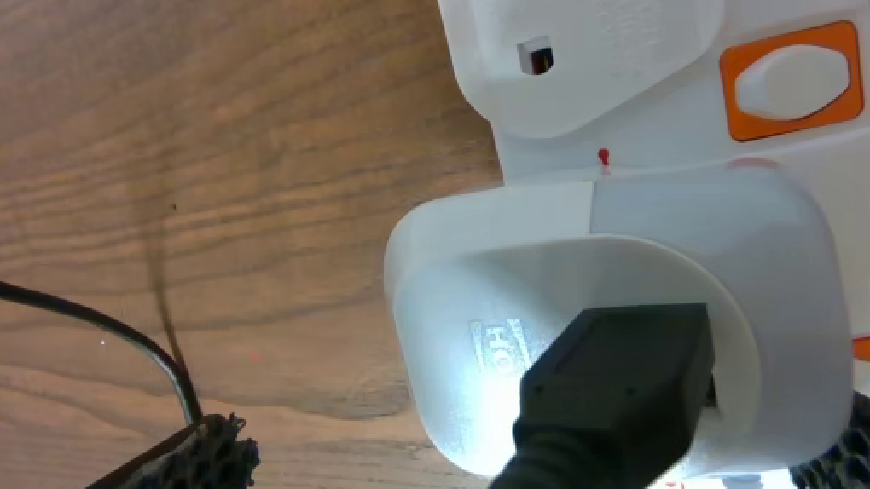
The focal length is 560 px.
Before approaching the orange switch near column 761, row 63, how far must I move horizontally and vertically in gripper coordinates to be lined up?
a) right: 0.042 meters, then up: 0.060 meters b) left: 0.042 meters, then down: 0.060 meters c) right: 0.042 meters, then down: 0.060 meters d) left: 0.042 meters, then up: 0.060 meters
a) right: 0.042 meters, then up: 0.060 meters
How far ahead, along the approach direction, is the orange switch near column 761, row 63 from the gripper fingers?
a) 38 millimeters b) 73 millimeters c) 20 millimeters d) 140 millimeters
c) 20 millimeters
